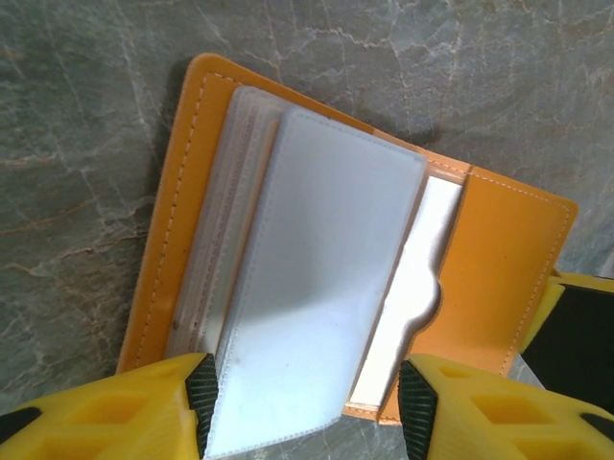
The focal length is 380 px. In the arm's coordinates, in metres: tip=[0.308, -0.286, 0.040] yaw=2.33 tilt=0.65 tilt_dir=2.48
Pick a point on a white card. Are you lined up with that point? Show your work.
White card: at (408, 297)
Spot straight below the gripper: (279, 344)
Offset right in the picture: about 0.053 m
Offset up in the picture: about -0.004 m
Picture right, in the arm's axes = (cos(yaw), sin(yaw)) = (cos(2.33), sin(2.33)) = (-0.688, 0.725)
Picture up, in the arm's axes = (-sin(yaw), cos(yaw)) = (-0.725, -0.688)
Move = offset right * picture right + offset up * picture up = 0.053 * (-0.688, 0.725) + (-0.004) * (-0.725, -0.688) = (-0.034, 0.041) m
Goal = tip + move = (0.308, -0.286) + (-0.034, 0.041) = (0.274, -0.245) m
Length of the move = sqrt((-0.034)^2 + 0.041^2) = 0.053 m
Lined up (within 0.02 m)? 0.053 >= 0.02, so no
